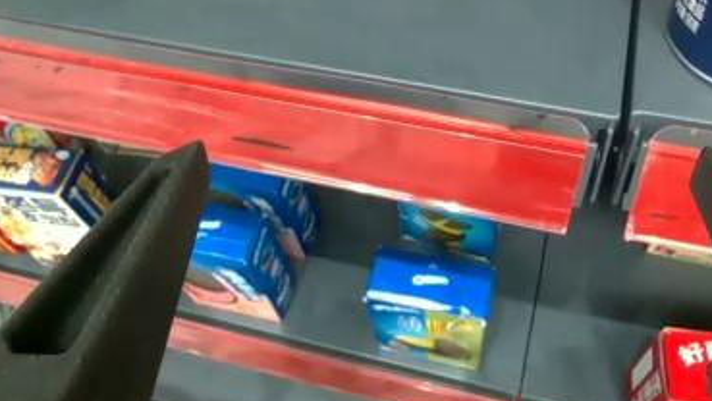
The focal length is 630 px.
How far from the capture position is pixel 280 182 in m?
0.573

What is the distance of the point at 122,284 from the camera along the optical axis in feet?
0.292

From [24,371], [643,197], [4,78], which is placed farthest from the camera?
[4,78]

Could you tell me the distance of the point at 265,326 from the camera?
65.4 cm

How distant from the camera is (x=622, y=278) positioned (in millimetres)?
627

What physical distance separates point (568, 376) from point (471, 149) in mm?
431

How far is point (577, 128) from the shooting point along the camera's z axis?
22.1 centimetres

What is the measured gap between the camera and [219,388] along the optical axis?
107.7 cm

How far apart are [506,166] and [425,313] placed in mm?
300

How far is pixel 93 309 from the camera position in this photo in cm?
8.6

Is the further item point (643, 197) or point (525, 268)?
point (525, 268)

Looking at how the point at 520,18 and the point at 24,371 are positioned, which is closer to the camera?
the point at 24,371

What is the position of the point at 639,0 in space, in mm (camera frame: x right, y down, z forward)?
(116, -82, 246)

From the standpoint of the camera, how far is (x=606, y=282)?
62.9cm

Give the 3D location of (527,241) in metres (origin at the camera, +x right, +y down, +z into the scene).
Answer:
(0.185, 0.045, 0.662)

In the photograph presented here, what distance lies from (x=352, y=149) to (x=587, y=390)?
0.441 metres

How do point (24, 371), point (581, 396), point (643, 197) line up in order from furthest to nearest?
point (581, 396)
point (643, 197)
point (24, 371)

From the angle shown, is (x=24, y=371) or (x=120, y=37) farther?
(x=120, y=37)

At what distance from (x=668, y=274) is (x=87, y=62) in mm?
572

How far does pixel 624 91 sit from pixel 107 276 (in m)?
0.198

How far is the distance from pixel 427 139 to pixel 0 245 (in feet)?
2.043

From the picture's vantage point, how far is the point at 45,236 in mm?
657

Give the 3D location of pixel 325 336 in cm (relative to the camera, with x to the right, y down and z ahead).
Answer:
(-2.9, 13.5, 63.5)
